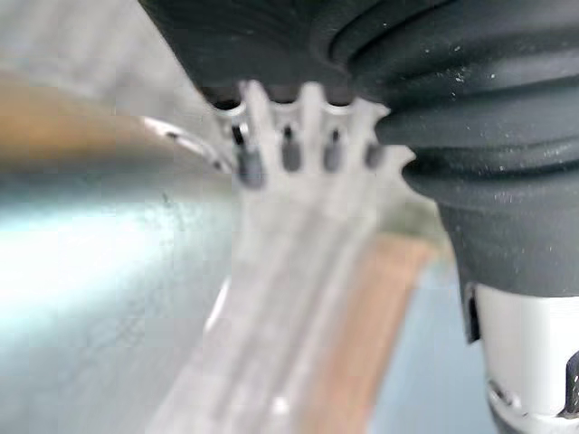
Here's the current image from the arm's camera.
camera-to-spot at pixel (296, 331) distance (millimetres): 658
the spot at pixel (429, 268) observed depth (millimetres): 532
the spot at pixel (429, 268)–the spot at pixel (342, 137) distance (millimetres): 464
